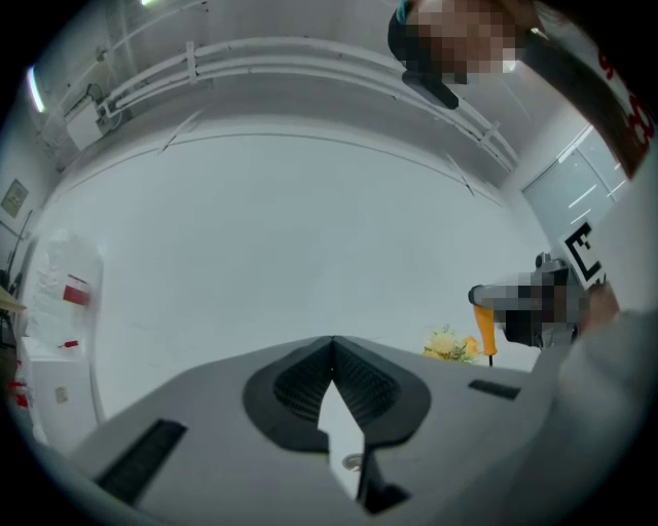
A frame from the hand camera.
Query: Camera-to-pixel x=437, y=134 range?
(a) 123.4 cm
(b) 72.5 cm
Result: (a)
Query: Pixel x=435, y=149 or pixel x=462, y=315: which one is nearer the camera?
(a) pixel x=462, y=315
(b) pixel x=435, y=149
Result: (a)
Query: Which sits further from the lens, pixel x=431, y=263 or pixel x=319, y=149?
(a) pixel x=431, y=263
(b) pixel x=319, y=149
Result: (b)
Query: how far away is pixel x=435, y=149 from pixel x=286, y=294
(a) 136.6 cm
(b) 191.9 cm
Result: (b)
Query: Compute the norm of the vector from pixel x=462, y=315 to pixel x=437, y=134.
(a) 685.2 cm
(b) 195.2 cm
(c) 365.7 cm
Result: (b)
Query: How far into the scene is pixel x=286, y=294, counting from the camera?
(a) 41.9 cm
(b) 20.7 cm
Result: (a)
